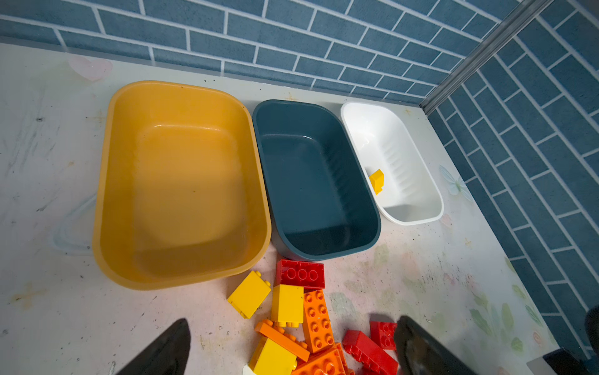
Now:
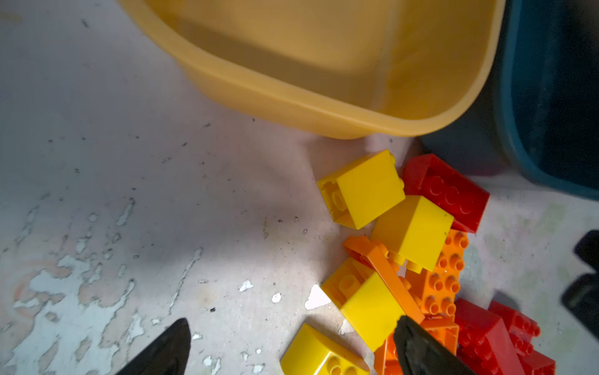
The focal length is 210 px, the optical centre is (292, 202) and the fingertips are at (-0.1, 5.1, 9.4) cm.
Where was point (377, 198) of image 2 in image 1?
[254, 297]
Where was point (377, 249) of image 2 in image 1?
[265, 324]
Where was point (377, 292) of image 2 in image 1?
[272, 350]
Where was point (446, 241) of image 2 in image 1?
[309, 300]
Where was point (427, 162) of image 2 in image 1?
[280, 264]
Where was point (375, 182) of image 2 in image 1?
[250, 290]
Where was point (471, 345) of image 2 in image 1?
[356, 357]
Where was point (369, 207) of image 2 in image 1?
[252, 304]
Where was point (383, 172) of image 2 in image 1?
[253, 283]
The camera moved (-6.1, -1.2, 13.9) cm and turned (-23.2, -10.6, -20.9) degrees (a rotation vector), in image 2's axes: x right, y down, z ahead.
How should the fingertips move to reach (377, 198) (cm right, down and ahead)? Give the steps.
Same point in image 1: (254, 297)
Lens distortion: small
Without the rotation = (254, 297) rotated by (23.2, 10.6, 20.9) degrees = (281, 196)
Parallax in x = 281 - 377 = -96 px
Pixels from centre = 281 - 292 = -11 px
Depth = (focal length * move right - pixels from centre * move ahead) / parallax = (210 * (-6.1) - (-11) * 13.9) / (-96) = (-1281 - (-152.9)) / (-96) = -1128.1 / (-96) = 11.8 cm
Right of the camera = (x - centre x) * depth / focal length = (377 - 292) * 11.8 / 210 = 4.8 cm
Down from the camera = (y - centre y) * depth / focal length = (198 - 202) * 11.8 / 210 = -0.2 cm
Offset = (right, down, depth) - fingertips = (4.8, -0.2, 11.8) - (-0.1, 5.1, 9.4) = (4.9, -5.3, 2.4) cm
Between the fingers? no
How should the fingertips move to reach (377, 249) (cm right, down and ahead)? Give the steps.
Same point in image 1: (265, 324)
Lens distortion: small
Without the rotation = (265, 324) rotated by (23.2, 10.6, 20.9) degrees = (283, 220)
Parallax in x = 283 - 377 = -94 px
Pixels from centre = 283 - 292 = -9 px
Depth = (focal length * move right - pixels from centre * move ahead) / parallax = (210 * (-6.1) - (-9) * 13.9) / (-94) = (-1281 - (-125.1)) / (-94) = -1155.9 / (-94) = 12.3 cm
Right of the camera ~ 5.0 cm
Down from the camera ~ 2.5 cm
Offset = (right, down, depth) - fingertips = (5.0, 2.5, 12.3) - (-0.1, 5.1, 9.4) = (5.1, -2.6, 2.9) cm
Between the fingers? no
